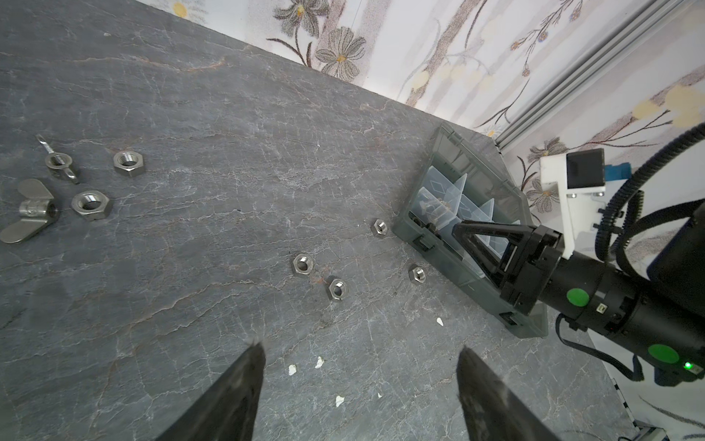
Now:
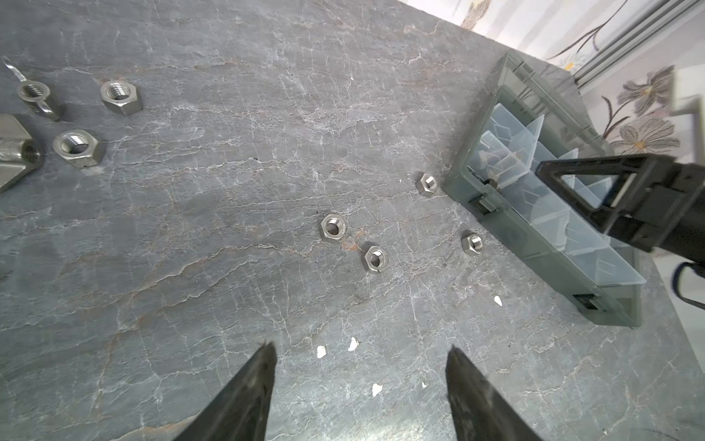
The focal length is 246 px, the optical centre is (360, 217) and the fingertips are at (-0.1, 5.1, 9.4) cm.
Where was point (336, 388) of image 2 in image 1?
[304, 401]
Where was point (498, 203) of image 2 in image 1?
[434, 242]
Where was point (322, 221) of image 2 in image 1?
[294, 260]
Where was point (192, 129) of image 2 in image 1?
[186, 188]
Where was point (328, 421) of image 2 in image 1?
[298, 430]
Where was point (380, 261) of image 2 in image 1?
[341, 291]
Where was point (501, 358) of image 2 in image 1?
[443, 370]
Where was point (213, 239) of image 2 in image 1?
[201, 277]
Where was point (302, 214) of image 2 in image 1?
[276, 254]
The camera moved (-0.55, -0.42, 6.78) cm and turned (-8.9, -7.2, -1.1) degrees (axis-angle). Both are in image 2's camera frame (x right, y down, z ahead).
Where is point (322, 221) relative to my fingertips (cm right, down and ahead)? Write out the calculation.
Match in image 1: (294, 260)
Lens distortion: small
With the camera's turn undone = (294, 260) rotated by (8.9, 7.2, 1.1) degrees = (327, 220)
Parallax in x = 327 − 322 = 5 px, too small to triangulate
Depth by eye ≈ 23.8 cm
Right of the camera = (x − centre x) × depth / focal length = (322 − 360) × 23.8 / 246 = -3.7 cm
Down from the camera = (y − centre y) × depth / focal length = (221 − 217) × 23.8 / 246 = 0.4 cm
Offset = (right, down, depth) − fingertips = (-3.7, 0.4, 23.8) − (-0.1, 5.1, 9.4) = (-3.6, -4.7, 14.4) cm
Would closing now pinch that exact spot? no
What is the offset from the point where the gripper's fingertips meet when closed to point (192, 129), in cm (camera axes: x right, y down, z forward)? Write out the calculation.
Match in image 1: (186, 188)
Lens distortion: small
With the camera's turn undone = (186, 188) rotated by (8.9, 7.2, 1.1) degrees = (225, 149)
Parallax in x = 225 − 192 = 33 px
Pixels from centre = 225 − 360 = -135 px
Depth = (focal length × move right − pixels from centre × move ahead) / parallax = (246 × (-0.55) − (-135) × 6.78) / 33 = (-135.3 − (-915.3)) / 33 = 780 / 33 = 23.6 cm
Right of the camera ≈ -16.2 cm
Down from the camera ≈ -7.9 cm
Offset = (right, down, depth) − fingertips = (-16.2, -7.9, 23.6) − (-0.1, 5.1, 9.4) = (-16.1, -13.0, 14.2) cm
Would closing now pinch that exact spot? no
